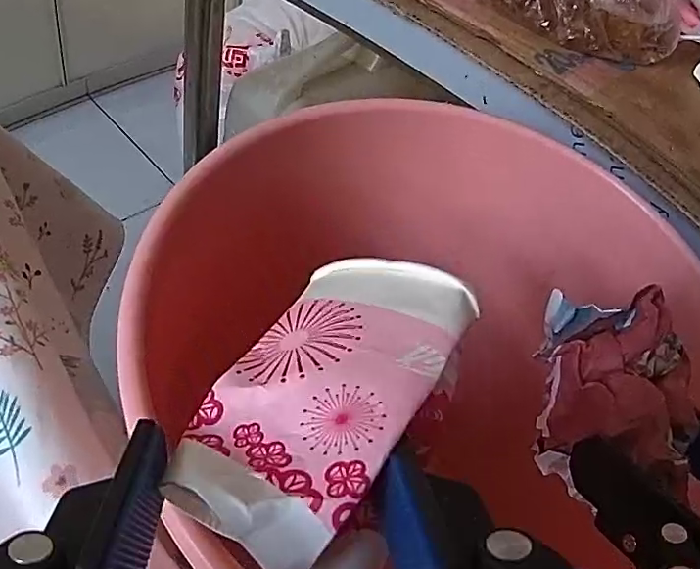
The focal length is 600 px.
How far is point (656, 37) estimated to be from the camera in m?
0.298

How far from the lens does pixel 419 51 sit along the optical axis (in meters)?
0.350

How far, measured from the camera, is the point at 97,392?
190mm

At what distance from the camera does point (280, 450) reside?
10.9cm

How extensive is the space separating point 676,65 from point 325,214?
0.880 feet

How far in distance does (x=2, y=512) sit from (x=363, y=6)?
34.4 cm

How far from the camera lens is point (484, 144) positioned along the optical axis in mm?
254

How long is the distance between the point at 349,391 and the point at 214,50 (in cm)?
50.1

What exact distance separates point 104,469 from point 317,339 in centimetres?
8.2

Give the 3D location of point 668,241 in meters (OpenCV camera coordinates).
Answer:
(0.136, -0.018, 0.231)

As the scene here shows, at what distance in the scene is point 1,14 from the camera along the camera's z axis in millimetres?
751

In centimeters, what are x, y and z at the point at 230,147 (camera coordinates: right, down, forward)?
(-4.1, -4.8, 20.3)

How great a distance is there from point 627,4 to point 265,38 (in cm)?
63.4

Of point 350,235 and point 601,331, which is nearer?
point 601,331

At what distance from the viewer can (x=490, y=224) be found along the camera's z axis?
0.917 ft

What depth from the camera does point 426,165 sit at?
0.261 meters

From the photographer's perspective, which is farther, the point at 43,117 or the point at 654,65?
the point at 43,117

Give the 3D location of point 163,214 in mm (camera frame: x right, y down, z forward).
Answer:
(-57, -21, 177)

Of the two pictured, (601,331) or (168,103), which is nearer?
(601,331)

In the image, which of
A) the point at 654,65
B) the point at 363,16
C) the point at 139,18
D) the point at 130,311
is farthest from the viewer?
the point at 139,18

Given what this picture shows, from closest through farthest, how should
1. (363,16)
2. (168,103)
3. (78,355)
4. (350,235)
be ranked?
1. (78,355)
2. (350,235)
3. (363,16)
4. (168,103)

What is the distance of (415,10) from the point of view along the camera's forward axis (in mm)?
333

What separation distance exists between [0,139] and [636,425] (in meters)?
0.292
